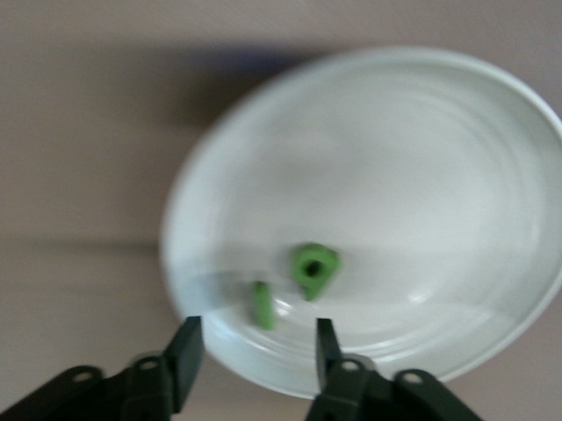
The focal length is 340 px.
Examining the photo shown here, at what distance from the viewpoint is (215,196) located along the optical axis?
157 mm

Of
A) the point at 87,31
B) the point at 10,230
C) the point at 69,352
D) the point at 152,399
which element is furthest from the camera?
the point at 69,352

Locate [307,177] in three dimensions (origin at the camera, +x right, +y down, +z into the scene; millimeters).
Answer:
(12, -17, 164)

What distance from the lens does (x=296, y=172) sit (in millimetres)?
162

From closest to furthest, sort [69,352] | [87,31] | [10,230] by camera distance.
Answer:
[87,31], [10,230], [69,352]

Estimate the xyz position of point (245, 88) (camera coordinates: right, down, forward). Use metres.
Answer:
(-0.017, -0.054, 0.149)

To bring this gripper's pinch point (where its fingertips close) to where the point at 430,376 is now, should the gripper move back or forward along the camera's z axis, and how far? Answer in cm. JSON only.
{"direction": "back", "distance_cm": 5.7}

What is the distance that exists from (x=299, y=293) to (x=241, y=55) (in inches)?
4.97

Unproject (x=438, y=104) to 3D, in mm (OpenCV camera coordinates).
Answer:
(68, -47, 148)

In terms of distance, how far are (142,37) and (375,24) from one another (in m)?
0.10

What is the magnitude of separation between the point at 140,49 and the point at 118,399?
13.2 centimetres

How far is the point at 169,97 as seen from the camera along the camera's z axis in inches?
5.91

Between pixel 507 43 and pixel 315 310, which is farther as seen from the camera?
pixel 315 310

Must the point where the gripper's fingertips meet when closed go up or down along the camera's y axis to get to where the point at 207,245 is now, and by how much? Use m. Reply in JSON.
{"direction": "up", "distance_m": 0.043}

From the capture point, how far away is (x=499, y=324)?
0.628 feet

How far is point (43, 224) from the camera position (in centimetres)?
17.7

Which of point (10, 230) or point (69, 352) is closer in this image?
point (10, 230)

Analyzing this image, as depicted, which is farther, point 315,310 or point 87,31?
point 315,310

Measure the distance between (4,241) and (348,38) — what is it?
202mm

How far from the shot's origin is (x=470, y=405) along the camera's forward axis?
252mm

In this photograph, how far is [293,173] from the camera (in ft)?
0.53

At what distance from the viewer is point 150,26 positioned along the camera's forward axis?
138mm

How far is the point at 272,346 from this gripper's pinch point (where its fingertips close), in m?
0.05

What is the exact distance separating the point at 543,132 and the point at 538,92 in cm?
2.4

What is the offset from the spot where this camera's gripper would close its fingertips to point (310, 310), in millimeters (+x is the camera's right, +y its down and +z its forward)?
(27, -2, 36)

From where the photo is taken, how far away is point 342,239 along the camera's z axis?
0.592ft

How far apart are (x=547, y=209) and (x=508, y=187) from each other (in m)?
0.02
